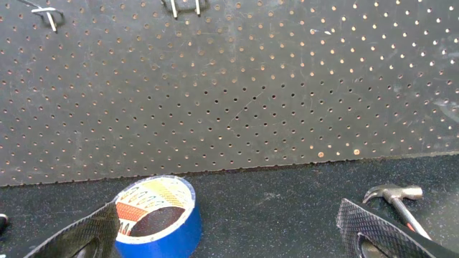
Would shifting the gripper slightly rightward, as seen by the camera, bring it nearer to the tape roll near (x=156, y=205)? no
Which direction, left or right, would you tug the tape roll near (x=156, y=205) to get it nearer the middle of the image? right
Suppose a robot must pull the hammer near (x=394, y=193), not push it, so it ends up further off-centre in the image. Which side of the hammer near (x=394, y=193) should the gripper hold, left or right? right
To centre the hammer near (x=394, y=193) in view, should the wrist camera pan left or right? right
